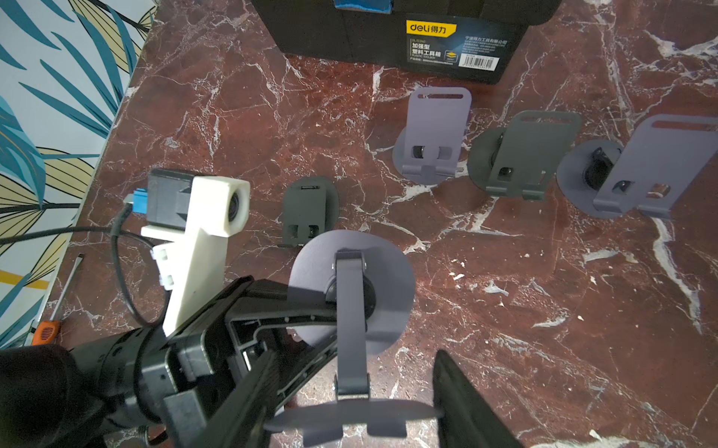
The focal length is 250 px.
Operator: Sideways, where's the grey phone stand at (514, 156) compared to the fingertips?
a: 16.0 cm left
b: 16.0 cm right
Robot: b
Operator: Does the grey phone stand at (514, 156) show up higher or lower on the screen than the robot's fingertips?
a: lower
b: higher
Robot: b
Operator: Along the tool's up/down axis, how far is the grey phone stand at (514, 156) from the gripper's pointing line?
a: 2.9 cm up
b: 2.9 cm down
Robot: a
